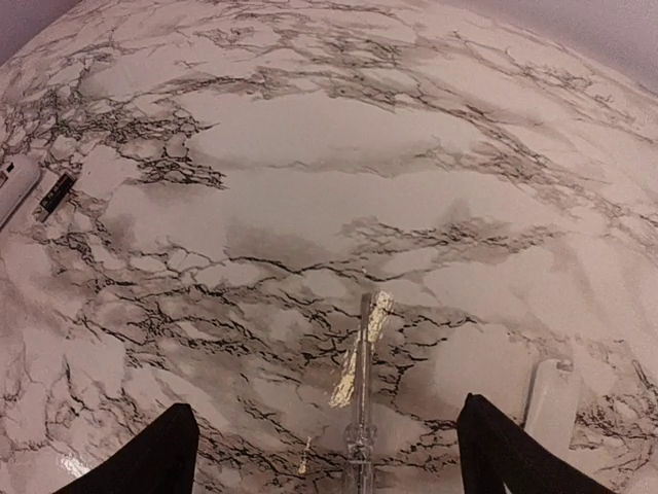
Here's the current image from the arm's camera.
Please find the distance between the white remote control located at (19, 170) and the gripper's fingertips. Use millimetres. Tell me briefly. Around 275 mm to the white remote control located at (19, 170).
